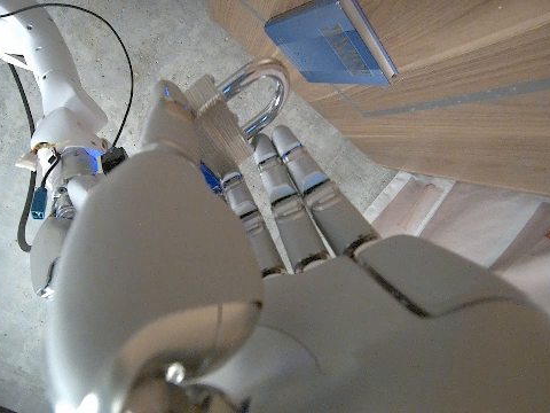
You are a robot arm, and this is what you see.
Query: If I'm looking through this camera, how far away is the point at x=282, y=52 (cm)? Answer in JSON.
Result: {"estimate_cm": 66}
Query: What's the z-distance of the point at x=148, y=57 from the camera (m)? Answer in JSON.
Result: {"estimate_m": 0.74}
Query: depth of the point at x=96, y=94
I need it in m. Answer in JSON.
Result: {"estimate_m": 0.72}
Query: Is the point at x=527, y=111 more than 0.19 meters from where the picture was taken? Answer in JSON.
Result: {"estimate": true}
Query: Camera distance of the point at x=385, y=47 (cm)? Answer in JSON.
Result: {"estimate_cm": 44}
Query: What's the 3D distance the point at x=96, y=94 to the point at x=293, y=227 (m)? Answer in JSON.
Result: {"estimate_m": 0.89}
